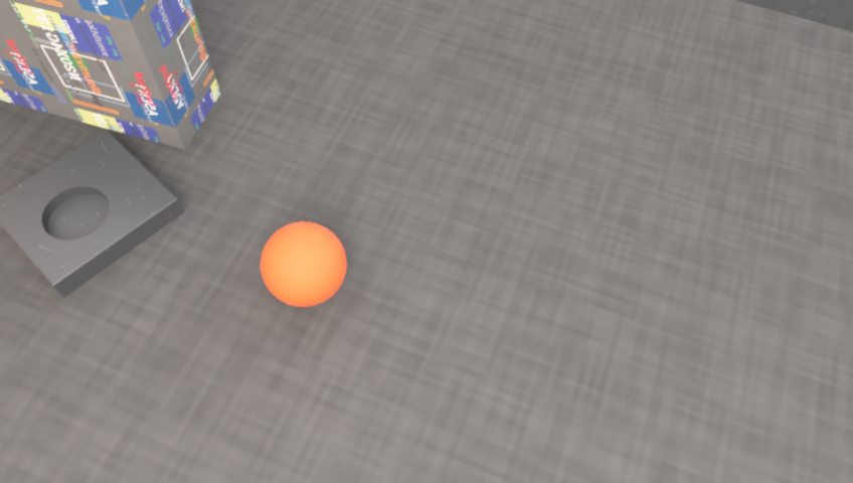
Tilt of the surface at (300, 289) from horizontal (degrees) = 65
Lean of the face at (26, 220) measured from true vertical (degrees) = 90
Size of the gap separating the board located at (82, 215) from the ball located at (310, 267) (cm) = 6.1
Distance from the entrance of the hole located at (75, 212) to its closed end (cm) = 0.7
